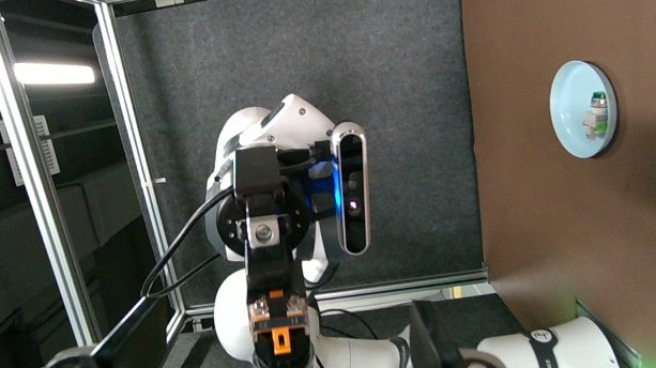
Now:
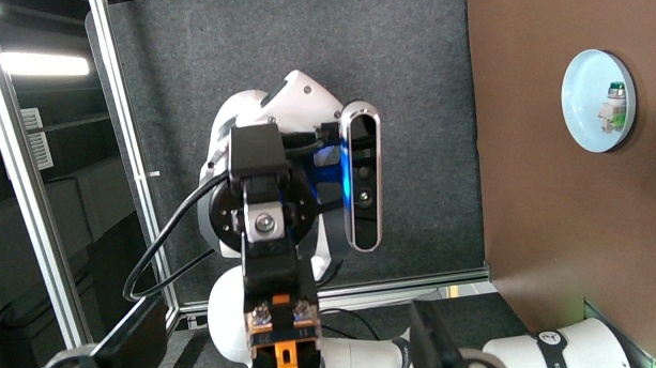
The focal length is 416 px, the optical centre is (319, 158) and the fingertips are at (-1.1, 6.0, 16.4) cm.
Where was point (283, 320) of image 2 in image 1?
[278, 310]
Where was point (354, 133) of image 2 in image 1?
[344, 150]
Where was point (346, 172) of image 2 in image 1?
[337, 185]
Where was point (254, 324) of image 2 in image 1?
[255, 314]
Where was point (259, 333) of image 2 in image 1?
[259, 321]
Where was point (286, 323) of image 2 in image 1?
[280, 313]
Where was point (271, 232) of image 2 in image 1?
[269, 240]
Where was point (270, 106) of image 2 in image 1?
[269, 126]
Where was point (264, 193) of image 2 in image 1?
[263, 207]
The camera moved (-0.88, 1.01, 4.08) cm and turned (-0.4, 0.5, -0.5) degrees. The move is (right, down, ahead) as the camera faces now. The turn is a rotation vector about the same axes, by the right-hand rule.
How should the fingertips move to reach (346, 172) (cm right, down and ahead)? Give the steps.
Match in image 1: (337, 185)
Lens distortion: small
Corrected for the turn = (337, 185) rotated by (0.4, -0.5, 0.5) degrees = (333, 182)
Disparity in x = 333 − 346 = -13 px
Pixels from centre = 333 − 319 = 14 px
Depth = (focal length × move right − pixels from centre × move ahead) ÷ disparity = (416 × (-0.88) − 14 × 4.08) ÷ (-13) = (-366.08 − 57.12) ÷ (-13) = -423.2 ÷ (-13) = 32.6 cm
Right of the camera = (x − centre x) × depth ÷ focal length = (346 − 319) × 32.6 ÷ 416 = 2.1 cm
Down from the camera = (y − centre y) × depth ÷ focal length = (172 − 158) × 32.6 ÷ 416 = 1.1 cm
Offset = (right, down, depth) − fingertips = (2.1, 1.1, 32.6) − (-1.1, 6.0, 16.4) = (3.2, -4.9, 16.2) cm
Between the fingers? no
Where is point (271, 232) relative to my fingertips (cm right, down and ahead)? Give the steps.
Match in image 1: (269, 240)
Lens distortion: small
Corrected for the turn = (269, 240) rotated by (0.4, -0.5, 0.5) degrees = (265, 237)
Disparity in x = 265 − 271 = -6 px, too small to triangulate
Depth by eye ≈ 19.4 cm
Right of the camera = (x − centre x) × depth ÷ focal length = (271 − 319) × 19.4 ÷ 416 = -2.2 cm
Down from the camera = (y − centre y) × depth ÷ focal length = (232 − 158) × 19.4 ÷ 416 = 3.5 cm
Offset = (right, down, depth) − fingertips = (-2.2, 3.5, 19.4) − (-1.1, 6.0, 16.4) = (-1.1, -2.5, 3.0) cm
Between the fingers? no
